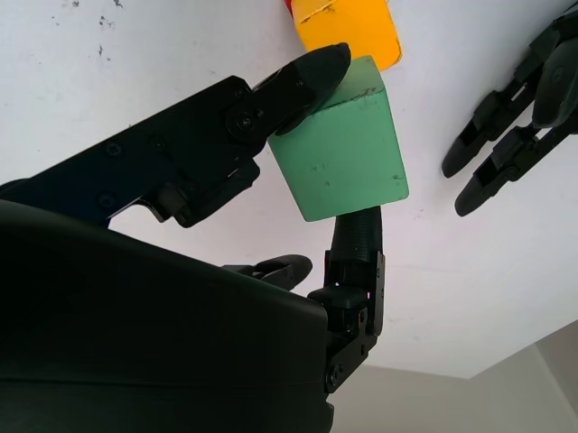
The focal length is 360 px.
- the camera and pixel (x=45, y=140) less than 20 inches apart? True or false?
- true
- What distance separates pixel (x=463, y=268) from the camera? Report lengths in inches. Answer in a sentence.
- Pixel (x=463, y=268) sits 20.2 inches from the camera.
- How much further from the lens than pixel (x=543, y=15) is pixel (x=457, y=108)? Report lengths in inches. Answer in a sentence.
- The extra depth of pixel (x=457, y=108) over pixel (x=543, y=15) is 2.1 inches.
